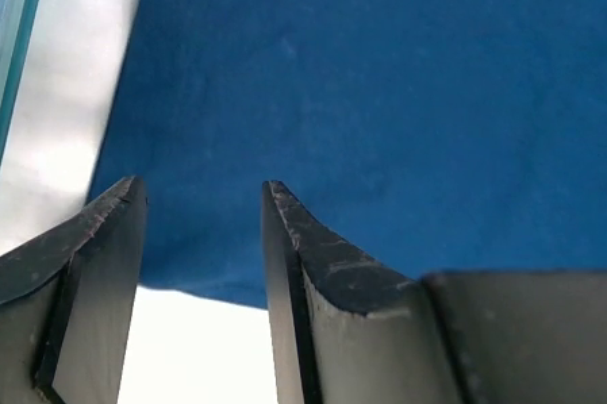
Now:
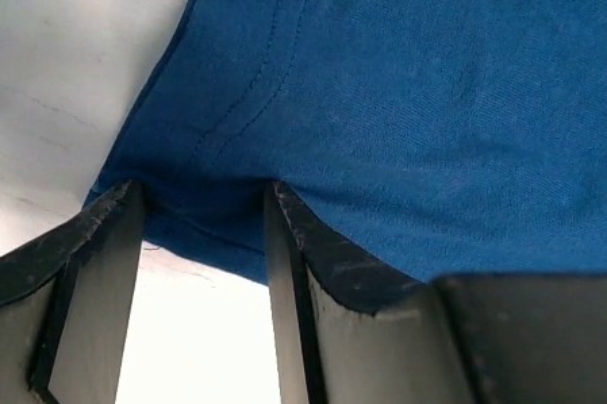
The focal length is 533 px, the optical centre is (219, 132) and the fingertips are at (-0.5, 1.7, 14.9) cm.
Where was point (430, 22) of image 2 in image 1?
[264, 84]
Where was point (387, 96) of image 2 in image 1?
[244, 135]
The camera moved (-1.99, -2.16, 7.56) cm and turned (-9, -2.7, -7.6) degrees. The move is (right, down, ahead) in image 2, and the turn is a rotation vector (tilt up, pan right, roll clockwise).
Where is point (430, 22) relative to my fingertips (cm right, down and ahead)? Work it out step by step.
Match in image 1: (264, 84)
Lens distortion: small
Corrected for the turn = (264, 84) rotated by (9, 2.7, 7.6) degrees = (303, 6)
Parallax in x = 303 - 430 = -127 px
Pixels from centre = 303 - 219 = 84 px
Depth = (focal length * move right - pixels from centre * move ahead) / parallax = (533 * (-1.99) - 84 * 7.56) / (-127) = (-1060.67 - 635.04) / (-127) = -1695.71 / (-127) = 13.4 cm
Right of the camera = (x - centre x) * depth / focal length = (430 - 219) * 13.4 / 533 = 5.3 cm
Down from the camera = (y - centre y) * depth / focal length = (22 - 132) * 13.4 / 533 = -2.8 cm
Offset = (right, down, depth) - fingertips = (5.3, -2.8, 13.4) - (-0.5, 1.7, 14.9) = (5.8, -4.5, -1.5) cm
Would closing now pinch that exact spot? no
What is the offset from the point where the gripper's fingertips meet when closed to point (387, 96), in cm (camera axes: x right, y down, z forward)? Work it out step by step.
Match in image 1: (244, 135)
Lens distortion: small
Corrected for the turn = (244, 135) rotated by (9, 2.7, 7.6) degrees = (275, 56)
Parallax in x = 275 - 387 = -112 px
Pixels from centre = 275 - 219 = 56 px
Depth = (focal length * move right - pixels from centre * move ahead) / parallax = (533 * (-1.99) - 56 * 7.56) / (-112) = (-1060.67 - 423.36) / (-112) = -1484.03 / (-112) = 13.3 cm
Right of the camera = (x - centre x) * depth / focal length = (387 - 219) * 13.3 / 533 = 4.2 cm
Down from the camera = (y - centre y) * depth / focal length = (96 - 132) * 13.3 / 533 = -0.9 cm
Offset = (right, down, depth) - fingertips = (4.2, -0.9, 13.3) - (-0.5, 1.7, 14.9) = (4.7, -2.6, -1.6) cm
Would closing now pinch that exact spot? no
